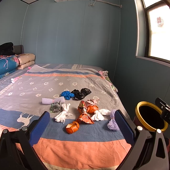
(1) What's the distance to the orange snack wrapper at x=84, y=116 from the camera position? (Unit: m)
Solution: 0.352 metres
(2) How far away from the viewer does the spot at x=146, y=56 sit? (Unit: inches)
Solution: 33.3 inches
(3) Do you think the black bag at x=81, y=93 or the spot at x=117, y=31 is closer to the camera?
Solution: the black bag at x=81, y=93
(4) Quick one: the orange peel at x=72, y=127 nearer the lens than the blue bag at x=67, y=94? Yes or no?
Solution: yes
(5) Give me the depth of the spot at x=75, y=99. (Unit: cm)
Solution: 54.8 centimetres
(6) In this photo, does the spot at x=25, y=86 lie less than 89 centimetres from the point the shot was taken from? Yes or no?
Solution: yes
